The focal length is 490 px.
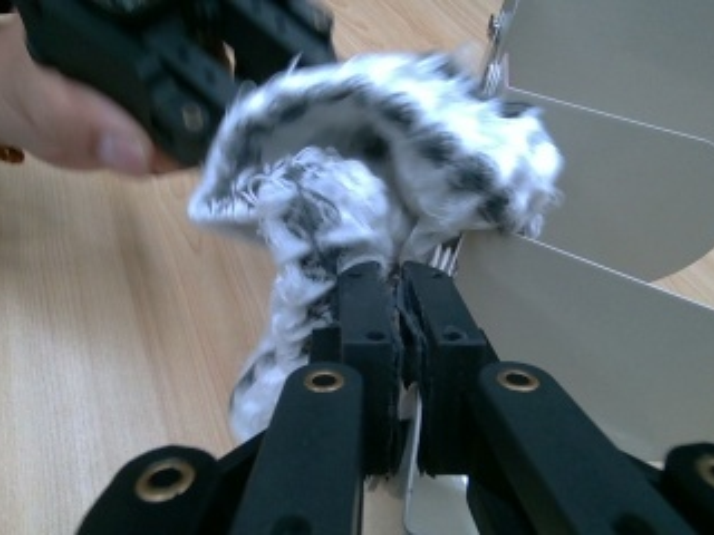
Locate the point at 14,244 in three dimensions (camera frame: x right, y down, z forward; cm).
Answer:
(-19.8, -1.4, 27.5)

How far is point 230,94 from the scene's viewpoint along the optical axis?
0.436 feet

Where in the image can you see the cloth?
(369, 190)

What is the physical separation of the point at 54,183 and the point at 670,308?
0.336m

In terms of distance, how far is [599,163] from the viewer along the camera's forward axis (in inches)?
7.08

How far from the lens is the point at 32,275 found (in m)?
0.264

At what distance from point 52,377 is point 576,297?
23.5 cm

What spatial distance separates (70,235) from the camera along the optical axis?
0.284m

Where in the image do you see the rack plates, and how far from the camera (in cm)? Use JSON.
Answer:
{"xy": [648, 201], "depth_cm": 18.5}

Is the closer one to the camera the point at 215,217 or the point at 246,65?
the point at 215,217

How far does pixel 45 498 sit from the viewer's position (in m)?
0.201

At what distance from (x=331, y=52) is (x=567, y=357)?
118 millimetres

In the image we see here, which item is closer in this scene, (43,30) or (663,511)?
(663,511)

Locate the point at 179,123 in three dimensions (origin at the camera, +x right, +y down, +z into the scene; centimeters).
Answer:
(-4.7, -3.8, 12.8)

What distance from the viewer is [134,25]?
0.129 meters

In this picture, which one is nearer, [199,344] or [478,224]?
[478,224]

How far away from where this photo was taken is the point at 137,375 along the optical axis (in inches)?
9.39

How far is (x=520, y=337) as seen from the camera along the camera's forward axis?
14.8 cm

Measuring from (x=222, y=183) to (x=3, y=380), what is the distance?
0.183 metres
